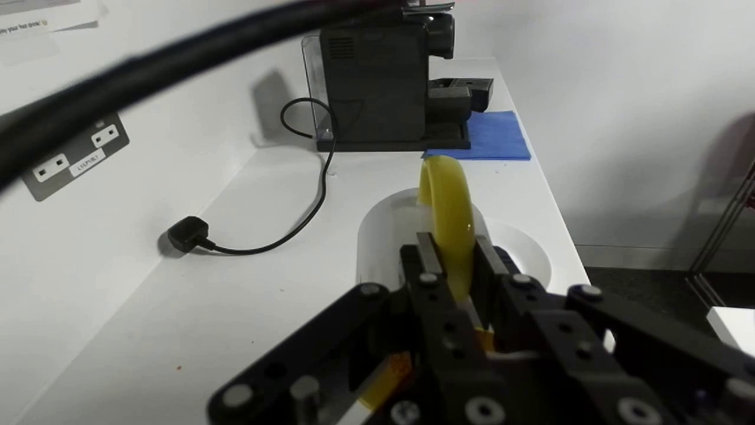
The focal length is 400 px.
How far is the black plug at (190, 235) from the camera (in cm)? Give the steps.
Real size: about 4.7 cm
Opposite edges: (188, 217), (192, 249)
Apparent size = sqrt((192 - 188)^2 + (249 - 217)^2) = 32 px
Depth = focal length * real size / apparent size = 400 * 4.7 / 32 = 58.8 cm
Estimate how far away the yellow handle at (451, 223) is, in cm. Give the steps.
Real size: about 5.9 cm
Opposite edges: (433, 156), (469, 289)
Apparent size = sqrt((469 - 433)^2 + (289 - 156)^2) = 138 px
Depth = focal length * real size / apparent size = 400 * 5.9 / 138 = 17.1 cm
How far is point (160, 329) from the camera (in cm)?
47.1
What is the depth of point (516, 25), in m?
1.268
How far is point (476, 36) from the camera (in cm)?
130.7
